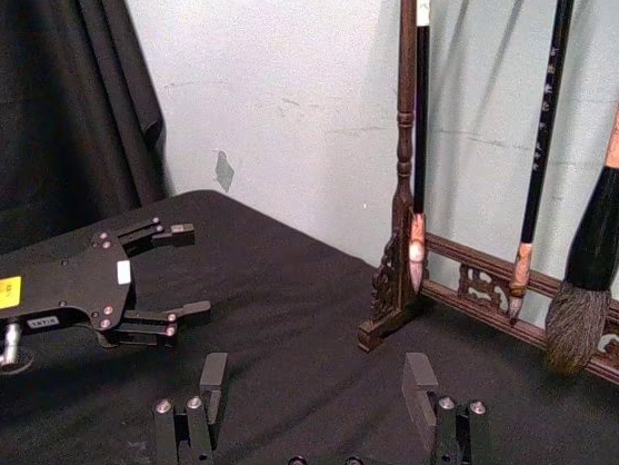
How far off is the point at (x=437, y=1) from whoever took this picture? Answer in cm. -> 34.6 cm
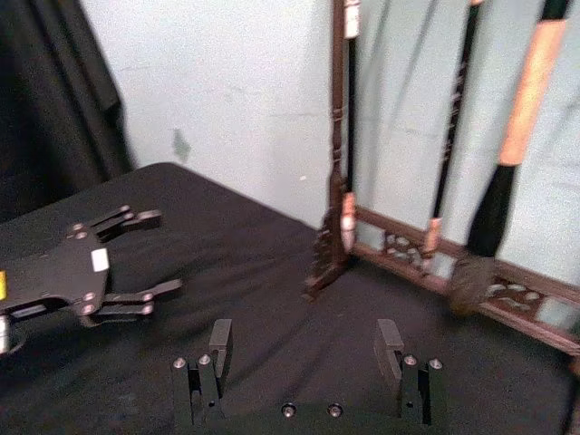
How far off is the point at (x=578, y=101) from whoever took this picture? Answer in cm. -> 24.7 cm
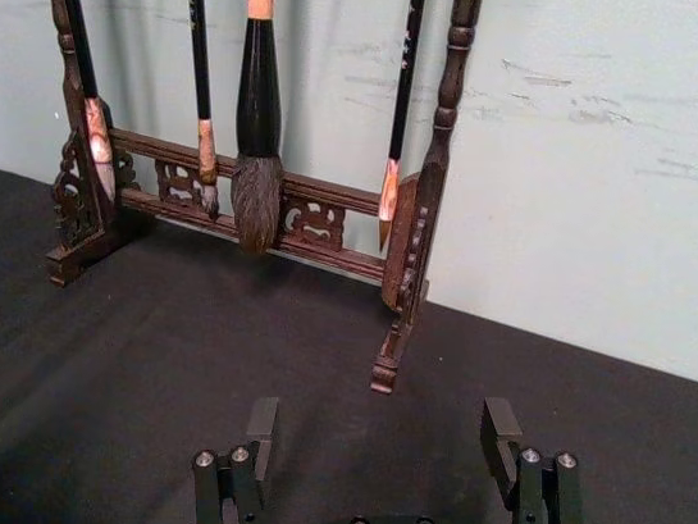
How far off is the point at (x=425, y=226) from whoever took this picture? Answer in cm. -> 28.9 cm
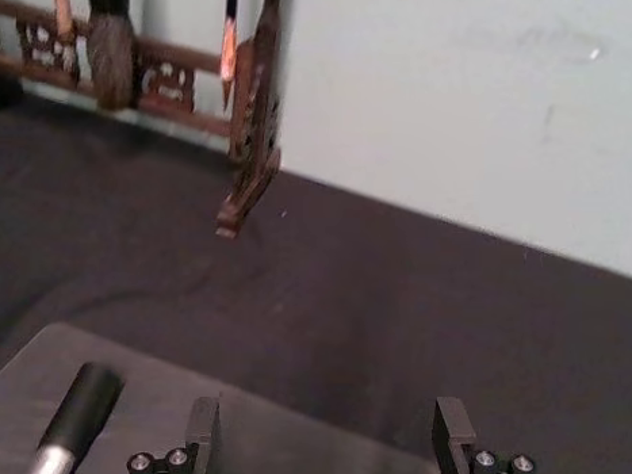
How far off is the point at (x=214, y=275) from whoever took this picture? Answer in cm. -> 34.6 cm
